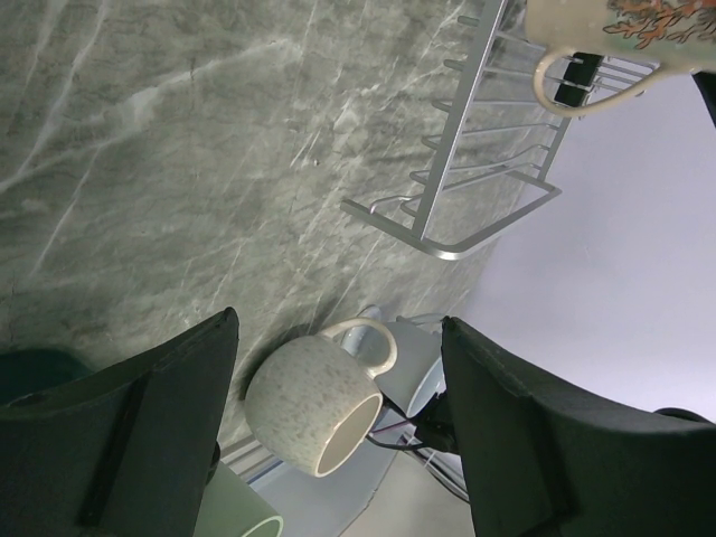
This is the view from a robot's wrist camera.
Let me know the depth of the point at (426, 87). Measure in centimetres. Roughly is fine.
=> roughly 34 cm
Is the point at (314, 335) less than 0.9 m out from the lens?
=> yes
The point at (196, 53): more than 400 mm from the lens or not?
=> no
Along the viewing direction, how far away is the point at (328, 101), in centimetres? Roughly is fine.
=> roughly 26 cm
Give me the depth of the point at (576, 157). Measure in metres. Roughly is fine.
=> roughly 0.78 m
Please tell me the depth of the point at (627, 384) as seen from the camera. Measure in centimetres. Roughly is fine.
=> roughly 77 cm
